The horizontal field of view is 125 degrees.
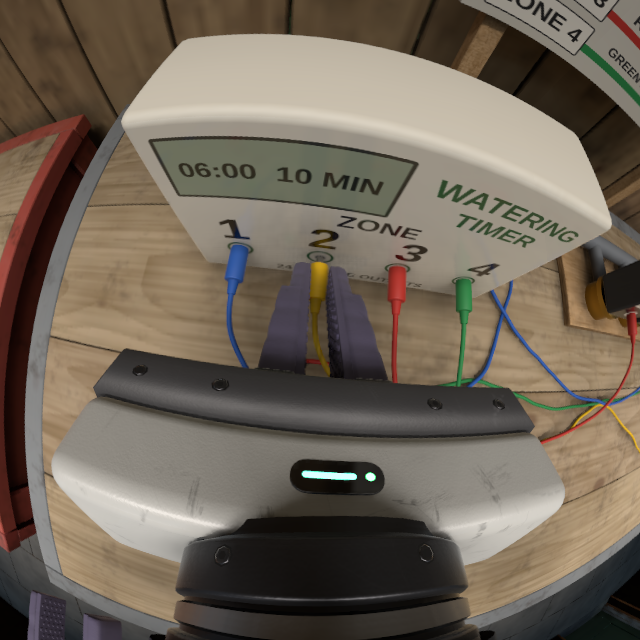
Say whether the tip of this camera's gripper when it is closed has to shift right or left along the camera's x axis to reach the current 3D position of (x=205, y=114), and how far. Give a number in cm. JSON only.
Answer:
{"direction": "left", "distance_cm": 4.2}

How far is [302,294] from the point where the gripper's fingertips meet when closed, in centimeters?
5.8

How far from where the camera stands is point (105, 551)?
7.00 inches

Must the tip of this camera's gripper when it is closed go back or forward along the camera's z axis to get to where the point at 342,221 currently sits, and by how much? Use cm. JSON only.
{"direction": "back", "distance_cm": 4.6}

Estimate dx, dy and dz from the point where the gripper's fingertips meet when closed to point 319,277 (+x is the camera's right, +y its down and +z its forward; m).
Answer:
(0.001, -0.001, -0.003)

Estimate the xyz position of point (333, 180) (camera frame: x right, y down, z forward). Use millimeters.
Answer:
(6, -64, 124)

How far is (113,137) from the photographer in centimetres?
26.7

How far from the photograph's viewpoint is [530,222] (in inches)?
4.89

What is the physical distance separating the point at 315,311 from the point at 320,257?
1.60 inches

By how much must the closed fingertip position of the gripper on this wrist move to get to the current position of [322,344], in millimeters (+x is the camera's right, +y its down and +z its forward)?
(3, 49, 37)

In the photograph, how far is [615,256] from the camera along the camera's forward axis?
0.27 meters

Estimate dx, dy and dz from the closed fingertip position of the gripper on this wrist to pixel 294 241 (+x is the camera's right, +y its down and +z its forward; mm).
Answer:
(-16, -24, -15)

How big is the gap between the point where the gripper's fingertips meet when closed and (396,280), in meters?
0.06

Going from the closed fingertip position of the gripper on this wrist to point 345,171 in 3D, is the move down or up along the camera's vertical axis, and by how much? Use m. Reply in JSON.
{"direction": "up", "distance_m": 0.037}

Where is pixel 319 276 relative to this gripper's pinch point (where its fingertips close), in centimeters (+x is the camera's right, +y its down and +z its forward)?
(0.1, -0.2, -0.3)

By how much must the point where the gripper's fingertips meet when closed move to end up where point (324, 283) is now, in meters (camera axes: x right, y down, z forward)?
(0.004, 0.003, -0.002)

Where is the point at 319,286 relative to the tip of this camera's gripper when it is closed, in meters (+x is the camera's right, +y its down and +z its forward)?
(0.001, 0.005, -0.005)

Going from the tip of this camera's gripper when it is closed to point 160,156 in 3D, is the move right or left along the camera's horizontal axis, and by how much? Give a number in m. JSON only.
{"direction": "left", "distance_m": 0.073}
